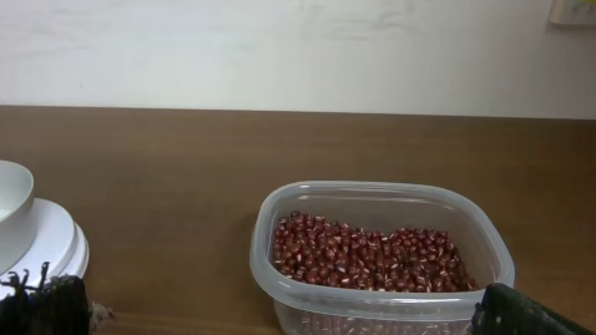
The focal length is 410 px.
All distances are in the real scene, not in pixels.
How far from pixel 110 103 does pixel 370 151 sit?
416 millimetres

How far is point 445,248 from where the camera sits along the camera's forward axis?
299mm

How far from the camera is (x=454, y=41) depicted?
22.29 inches

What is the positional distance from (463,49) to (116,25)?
19.56 inches

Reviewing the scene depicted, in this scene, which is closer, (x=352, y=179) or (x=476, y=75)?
(x=352, y=179)

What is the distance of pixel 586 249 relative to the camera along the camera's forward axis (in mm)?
372

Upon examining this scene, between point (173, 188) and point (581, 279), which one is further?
point (173, 188)

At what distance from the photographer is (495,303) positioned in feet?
0.294

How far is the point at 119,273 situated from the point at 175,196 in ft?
0.370

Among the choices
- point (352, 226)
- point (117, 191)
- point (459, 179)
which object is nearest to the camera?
point (352, 226)

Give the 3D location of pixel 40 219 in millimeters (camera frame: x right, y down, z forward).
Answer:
(-213, 43, 329)

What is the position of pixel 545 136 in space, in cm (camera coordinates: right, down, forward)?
(34.5, -4.4, 56.9)

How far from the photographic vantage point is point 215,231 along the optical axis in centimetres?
38.2

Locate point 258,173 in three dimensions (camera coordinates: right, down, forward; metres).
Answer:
(-0.046, 0.007, 0.472)

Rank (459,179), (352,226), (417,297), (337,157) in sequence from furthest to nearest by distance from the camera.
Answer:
(337,157), (459,179), (352,226), (417,297)

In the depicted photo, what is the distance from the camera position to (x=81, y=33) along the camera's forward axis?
57.4cm

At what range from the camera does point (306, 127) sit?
0.582 m

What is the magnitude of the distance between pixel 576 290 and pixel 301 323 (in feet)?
0.759

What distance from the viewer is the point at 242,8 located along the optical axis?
55.0 centimetres

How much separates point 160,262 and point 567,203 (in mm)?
414

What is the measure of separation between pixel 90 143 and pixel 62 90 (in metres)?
0.164

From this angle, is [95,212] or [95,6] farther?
[95,6]

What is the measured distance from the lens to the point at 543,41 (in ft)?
1.842
